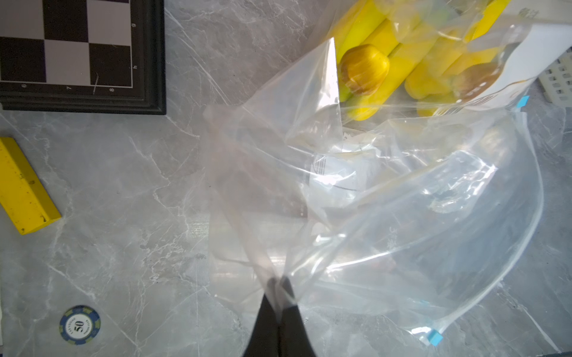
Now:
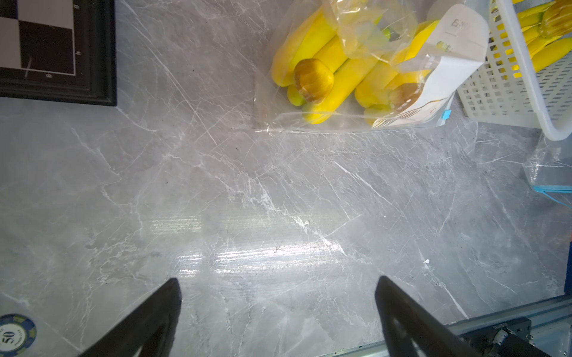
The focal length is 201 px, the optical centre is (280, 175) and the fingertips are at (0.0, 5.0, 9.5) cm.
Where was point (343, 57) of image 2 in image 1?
[394, 42]
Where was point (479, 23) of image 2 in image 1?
out of view
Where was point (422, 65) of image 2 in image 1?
[505, 39]
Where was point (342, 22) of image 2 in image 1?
[398, 1]
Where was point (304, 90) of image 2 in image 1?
[352, 81]
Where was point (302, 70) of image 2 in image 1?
[351, 59]
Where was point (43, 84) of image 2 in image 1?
[107, 98]
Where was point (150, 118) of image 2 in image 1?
[195, 124]
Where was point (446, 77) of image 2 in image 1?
[535, 51]
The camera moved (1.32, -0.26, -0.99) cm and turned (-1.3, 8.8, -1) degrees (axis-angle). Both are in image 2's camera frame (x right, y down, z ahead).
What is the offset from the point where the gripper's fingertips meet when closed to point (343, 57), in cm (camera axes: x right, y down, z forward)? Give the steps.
In image 1: (394, 42)
Lens distortion: small
With the camera's turn undone = (394, 42) rotated by (1.3, -8.8, 1) degrees = (360, 47)
Shift in x = 360 - 343 = 17 px
Pixels from centre = 360 - 280 = 80 px
Depth = (focal length * move right - pixels from centre * move ahead) / shift = (201 * 1.32 - 80 * (-0.99)) / 17 = (265.32 - (-79.2)) / 17 = 344.52 / 17 = 20.3 cm
Right of the camera ≈ 6.4 cm
Down from the camera ≈ -11.3 cm
Offset = (right, down, depth) - fingertips = (6.4, -11.3, 20.3) - (0.0, 5.0, 9.5) = (6.4, -16.3, 10.8) cm
Between the fingers? no
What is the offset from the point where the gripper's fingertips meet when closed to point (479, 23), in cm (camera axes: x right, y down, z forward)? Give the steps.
In image 1: out of view, so can't triangulate
Depth by eye ≈ 16.3 cm
Right of the camera ≈ 16.3 cm
Down from the camera ≈ -11.5 cm
Offset = (right, down, depth) - fingertips = (16.3, -11.5, 16.3) - (0.0, 5.0, 9.5) = (16.3, -16.5, 6.8) cm
Between the fingers? no
